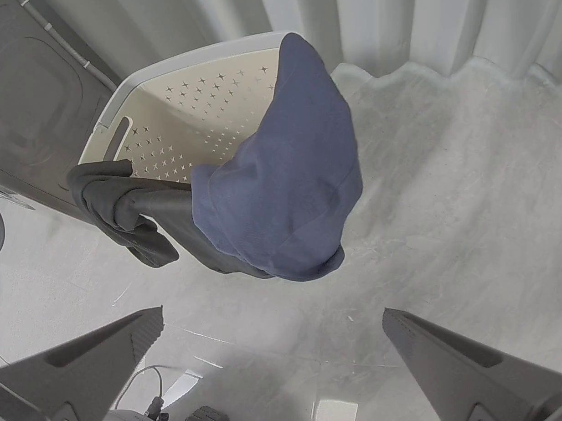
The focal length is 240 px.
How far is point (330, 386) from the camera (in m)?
0.39
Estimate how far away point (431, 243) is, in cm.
44.2
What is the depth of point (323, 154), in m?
0.20
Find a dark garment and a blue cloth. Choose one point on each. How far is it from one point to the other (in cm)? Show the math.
Dark garment: at (112, 198), depth: about 29.0 cm
Blue cloth: at (273, 208), depth: about 19.9 cm
Difference across the image: about 21.7 cm
Depth difference = 29.0 - 19.9 = 9.1 cm
Distance = sqrt(difference across the image^2 + depth difference^2) = sqrt(21.7^2 + 9.1^2) = 23.5 cm
